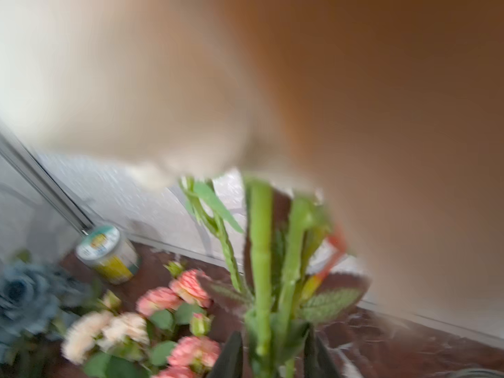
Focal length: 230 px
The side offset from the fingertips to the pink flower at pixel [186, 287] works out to 15.3 centimetres to the left.
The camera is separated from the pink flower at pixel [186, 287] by 41.2 centimetres.
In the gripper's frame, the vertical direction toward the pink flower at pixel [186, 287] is down.
